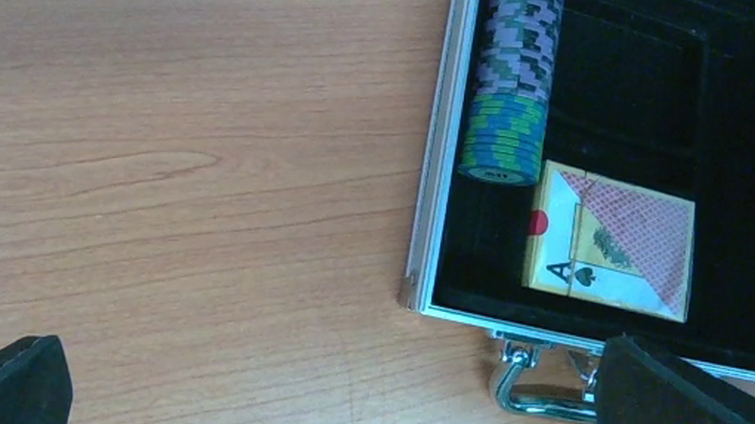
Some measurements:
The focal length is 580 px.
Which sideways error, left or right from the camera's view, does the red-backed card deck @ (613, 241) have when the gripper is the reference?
Right.
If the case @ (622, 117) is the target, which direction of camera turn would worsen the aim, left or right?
Left.
